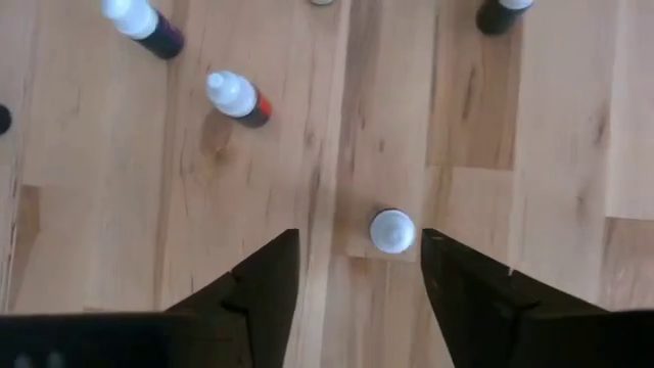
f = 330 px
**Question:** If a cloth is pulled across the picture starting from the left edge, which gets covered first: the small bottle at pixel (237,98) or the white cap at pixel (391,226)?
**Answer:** The small bottle.

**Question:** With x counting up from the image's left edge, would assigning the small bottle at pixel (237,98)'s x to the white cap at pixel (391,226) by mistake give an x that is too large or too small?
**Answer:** Too small.

